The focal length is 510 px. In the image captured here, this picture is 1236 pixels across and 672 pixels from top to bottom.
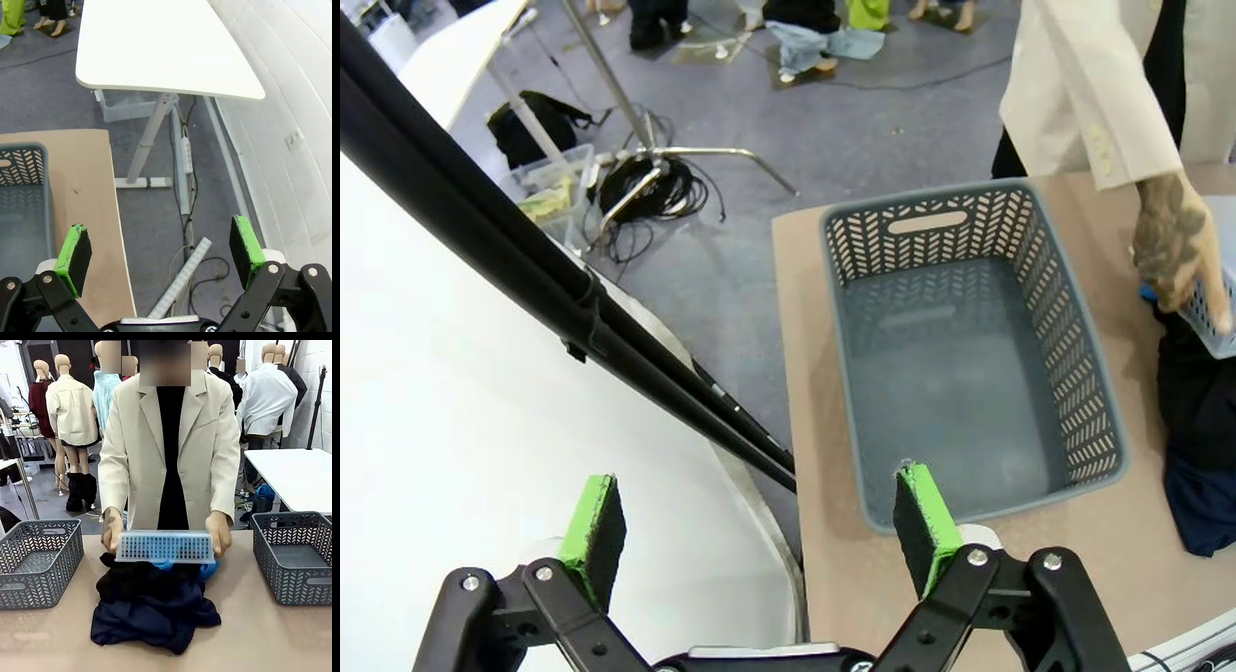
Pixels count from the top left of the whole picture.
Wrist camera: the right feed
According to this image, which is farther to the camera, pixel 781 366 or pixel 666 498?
pixel 781 366

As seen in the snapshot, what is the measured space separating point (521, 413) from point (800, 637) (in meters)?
0.917

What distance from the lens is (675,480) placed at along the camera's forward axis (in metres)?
0.946

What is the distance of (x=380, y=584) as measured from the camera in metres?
0.236

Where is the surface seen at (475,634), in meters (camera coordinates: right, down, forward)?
(-0.059, 0.056, 0.072)

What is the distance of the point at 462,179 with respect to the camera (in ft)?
0.724

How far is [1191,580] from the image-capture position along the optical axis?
1.206 ft

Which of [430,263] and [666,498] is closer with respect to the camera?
[430,263]

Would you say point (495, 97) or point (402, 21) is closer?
point (495, 97)

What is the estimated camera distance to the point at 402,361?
0.389 m

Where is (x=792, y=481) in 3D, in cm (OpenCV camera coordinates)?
(1.1, 26.5, 93.7)

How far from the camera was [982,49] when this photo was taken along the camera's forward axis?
1.947m

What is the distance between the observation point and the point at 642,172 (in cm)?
193.1

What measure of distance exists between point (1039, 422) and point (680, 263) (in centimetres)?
144.7

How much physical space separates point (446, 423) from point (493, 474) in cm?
7.1

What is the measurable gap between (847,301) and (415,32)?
6.234 metres

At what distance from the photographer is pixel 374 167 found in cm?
16.2
